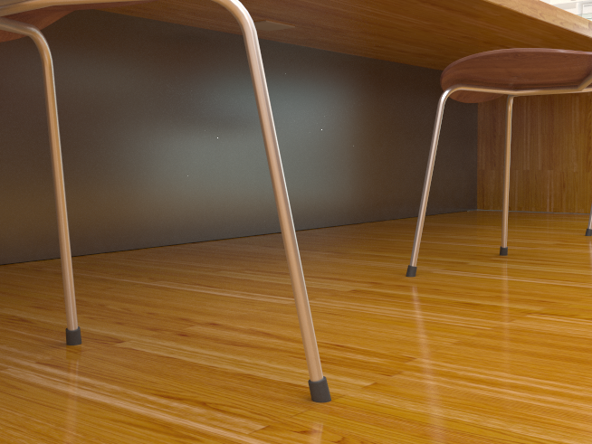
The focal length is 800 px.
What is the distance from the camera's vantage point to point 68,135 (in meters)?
1.77

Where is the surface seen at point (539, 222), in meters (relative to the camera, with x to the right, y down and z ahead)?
(0.81, 0.00, 2.69)

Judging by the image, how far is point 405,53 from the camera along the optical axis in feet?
8.52

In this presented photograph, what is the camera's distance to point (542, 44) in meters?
2.40

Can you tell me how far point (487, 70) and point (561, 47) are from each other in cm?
119

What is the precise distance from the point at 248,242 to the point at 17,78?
717 mm

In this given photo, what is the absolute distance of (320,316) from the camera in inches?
43.7

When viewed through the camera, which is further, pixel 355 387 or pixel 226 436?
pixel 355 387

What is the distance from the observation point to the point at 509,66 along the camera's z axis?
54.1 inches

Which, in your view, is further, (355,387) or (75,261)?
(75,261)

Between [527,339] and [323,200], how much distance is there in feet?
5.20

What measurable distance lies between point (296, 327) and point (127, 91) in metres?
1.04

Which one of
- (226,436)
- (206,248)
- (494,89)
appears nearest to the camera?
(226,436)

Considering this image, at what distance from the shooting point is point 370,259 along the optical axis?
1723 mm

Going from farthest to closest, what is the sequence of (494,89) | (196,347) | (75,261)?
(75,261)
(494,89)
(196,347)

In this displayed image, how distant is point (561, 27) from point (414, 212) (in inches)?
40.5

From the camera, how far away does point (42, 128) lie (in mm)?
1713

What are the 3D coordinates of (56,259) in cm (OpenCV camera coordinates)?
(-52, 8, 176)

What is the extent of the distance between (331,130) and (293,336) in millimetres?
1620

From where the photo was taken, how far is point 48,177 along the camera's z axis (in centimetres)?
173

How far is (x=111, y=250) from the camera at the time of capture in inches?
73.9

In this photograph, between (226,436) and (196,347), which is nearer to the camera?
(226,436)

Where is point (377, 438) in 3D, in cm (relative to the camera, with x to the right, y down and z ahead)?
(6, 17, 63)
